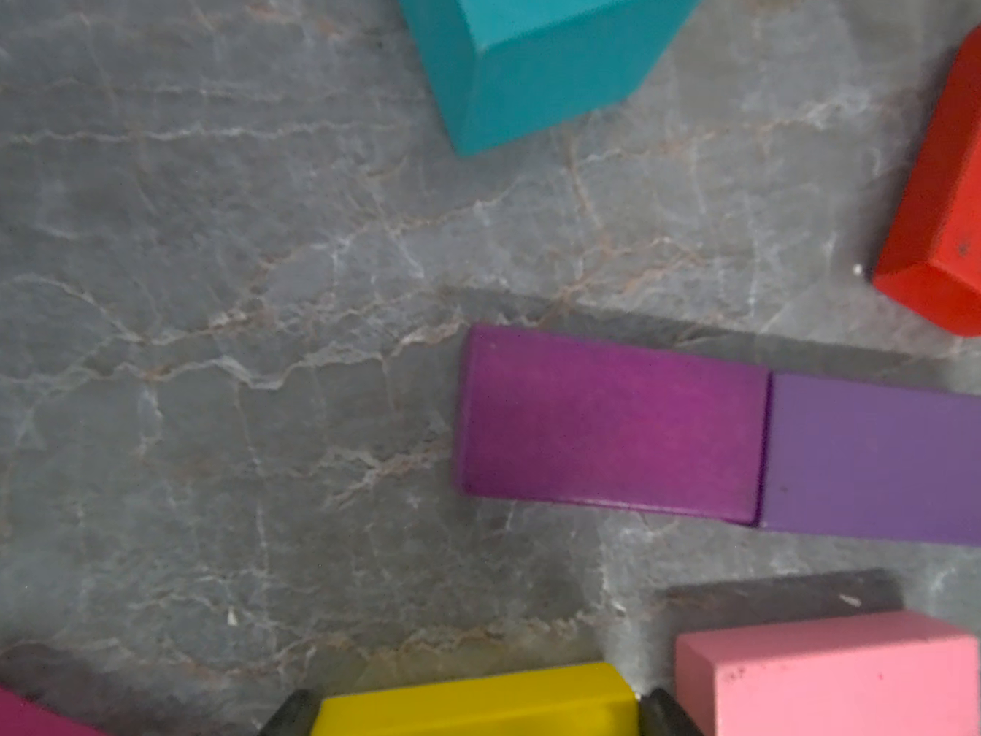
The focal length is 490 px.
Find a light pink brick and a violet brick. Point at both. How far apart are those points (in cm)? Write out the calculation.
Light pink brick: at (833, 704), depth ≈ 9.7 cm
Violet brick: at (891, 457), depth ≈ 9.8 cm
Difference across the image ≈ 4.7 cm
Depth difference = 9.8 - 9.7 = 0.1 cm
Straight-line distance = √(difference across the image² + depth difference²) = √(4.7² + 0.1²) = 4.7 cm
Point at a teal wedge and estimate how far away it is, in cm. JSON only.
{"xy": [537, 59], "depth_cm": 7.8}
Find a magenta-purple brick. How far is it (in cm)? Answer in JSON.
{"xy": [610, 424], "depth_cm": 9.0}
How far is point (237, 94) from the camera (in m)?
0.094
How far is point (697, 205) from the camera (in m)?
0.108
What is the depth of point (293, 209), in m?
0.096
